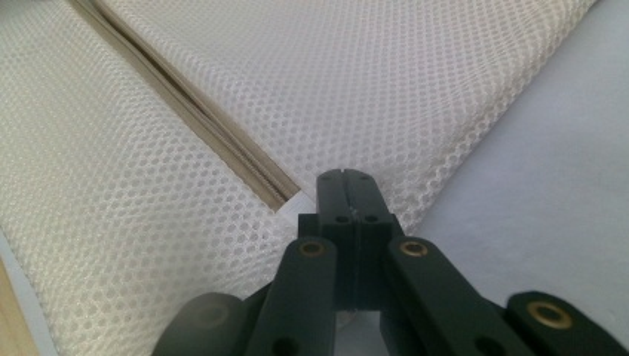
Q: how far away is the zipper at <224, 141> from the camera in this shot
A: 11.4 centimetres
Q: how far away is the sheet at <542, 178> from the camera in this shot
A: 11.5 centimetres
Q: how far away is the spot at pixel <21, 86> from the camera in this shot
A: 16.8 centimetres
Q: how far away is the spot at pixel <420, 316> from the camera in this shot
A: 5.1 centimetres
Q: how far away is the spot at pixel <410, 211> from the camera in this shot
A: 8.9 centimetres
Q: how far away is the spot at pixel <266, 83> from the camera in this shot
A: 13.2 centimetres
